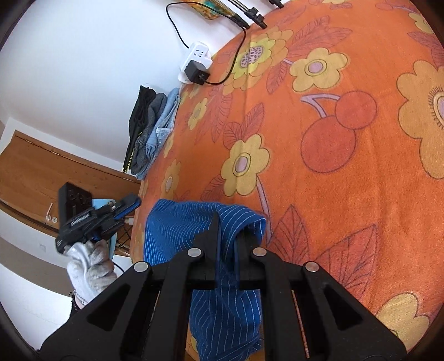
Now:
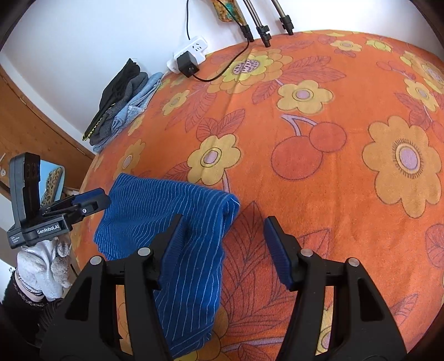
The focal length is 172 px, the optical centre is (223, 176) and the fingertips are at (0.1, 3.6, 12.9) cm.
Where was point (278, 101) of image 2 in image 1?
[293, 83]
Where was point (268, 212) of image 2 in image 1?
[308, 215]
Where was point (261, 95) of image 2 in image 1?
[274, 81]
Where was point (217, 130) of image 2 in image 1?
[241, 133]
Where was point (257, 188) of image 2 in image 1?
[292, 189]
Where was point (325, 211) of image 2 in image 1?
[369, 203]
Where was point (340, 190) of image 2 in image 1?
[383, 174]
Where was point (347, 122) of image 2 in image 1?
[372, 85]
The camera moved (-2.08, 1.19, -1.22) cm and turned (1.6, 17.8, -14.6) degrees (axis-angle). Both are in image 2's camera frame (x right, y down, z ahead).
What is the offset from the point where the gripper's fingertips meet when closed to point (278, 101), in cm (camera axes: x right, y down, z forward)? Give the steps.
In image 1: (293, 83)
Lens distortion: too large to triangulate
Depth ≈ 18.8 cm
Right of the camera ≈ 6.7 cm
Down from the camera ≈ -9.1 cm
Offset = (right, down, depth) − fingertips = (6.7, -9.1, 18.8) − (0.1, 3.6, 12.9) = (6.6, -12.7, 5.9) cm
Would the fingertips close on that exact spot? no
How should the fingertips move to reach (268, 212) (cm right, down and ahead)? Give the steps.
In image 1: (308, 215)
Lens distortion: too large to triangulate
Depth ≈ 13.1 cm
Right of the camera ≈ 3.6 cm
Down from the camera ≈ 2.9 cm
Offset = (right, down, depth) − fingertips = (3.6, 2.9, 13.1) − (0.1, 3.6, 12.9) = (3.5, -0.7, 0.2) cm
Would the fingertips close on that exact spot? maybe
